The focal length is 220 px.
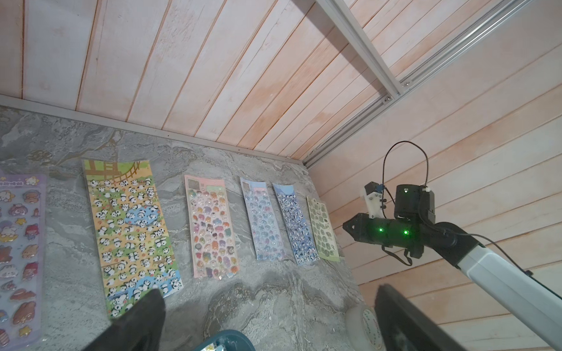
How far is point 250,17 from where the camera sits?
0.361 meters

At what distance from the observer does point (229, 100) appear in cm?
48.1

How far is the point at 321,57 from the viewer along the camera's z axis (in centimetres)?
49.0

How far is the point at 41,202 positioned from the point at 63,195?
23 millimetres

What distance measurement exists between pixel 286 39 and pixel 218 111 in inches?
8.02

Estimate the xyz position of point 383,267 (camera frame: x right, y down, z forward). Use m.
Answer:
(0.316, 0.268, 0.693)

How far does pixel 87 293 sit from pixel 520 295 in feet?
1.982

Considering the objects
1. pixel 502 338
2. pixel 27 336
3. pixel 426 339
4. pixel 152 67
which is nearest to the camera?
pixel 426 339

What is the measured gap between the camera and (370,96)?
0.685 m

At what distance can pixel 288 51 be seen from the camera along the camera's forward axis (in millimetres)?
446

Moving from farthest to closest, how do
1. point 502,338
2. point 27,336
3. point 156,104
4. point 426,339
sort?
point 502,338 → point 156,104 → point 27,336 → point 426,339

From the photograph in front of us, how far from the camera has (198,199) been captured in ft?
1.379

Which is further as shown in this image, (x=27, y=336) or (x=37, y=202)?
(x=37, y=202)

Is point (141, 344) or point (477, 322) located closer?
point (141, 344)

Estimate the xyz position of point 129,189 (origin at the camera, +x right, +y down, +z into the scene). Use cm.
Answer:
(-24.6, 2.2, 33.9)

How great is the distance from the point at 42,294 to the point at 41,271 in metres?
0.024

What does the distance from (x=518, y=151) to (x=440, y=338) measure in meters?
0.692

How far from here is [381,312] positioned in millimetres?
91

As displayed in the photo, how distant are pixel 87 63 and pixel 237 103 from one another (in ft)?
0.879

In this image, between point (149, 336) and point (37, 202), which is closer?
point (149, 336)

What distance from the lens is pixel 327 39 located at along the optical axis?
0.459 meters

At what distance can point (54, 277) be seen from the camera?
0.787 feet

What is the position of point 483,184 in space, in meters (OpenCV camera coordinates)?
(0.503, 0.019, 0.565)
